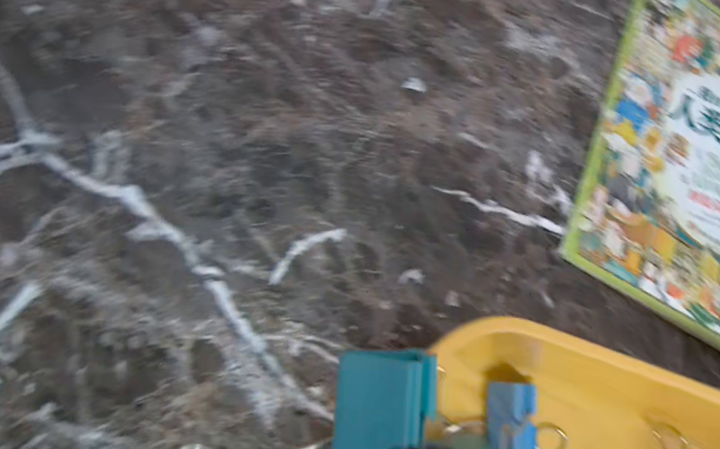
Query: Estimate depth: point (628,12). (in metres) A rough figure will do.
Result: That's 0.36 m.
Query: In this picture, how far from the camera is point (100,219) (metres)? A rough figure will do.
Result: Its depth is about 0.26 m.
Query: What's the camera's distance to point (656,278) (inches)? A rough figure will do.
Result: Estimated at 13 in.
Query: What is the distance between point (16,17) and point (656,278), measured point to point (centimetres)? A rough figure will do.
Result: Roughly 36 cm in a straight line.
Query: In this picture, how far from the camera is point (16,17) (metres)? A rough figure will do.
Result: Close to 0.27 m.
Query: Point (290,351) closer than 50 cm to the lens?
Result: yes
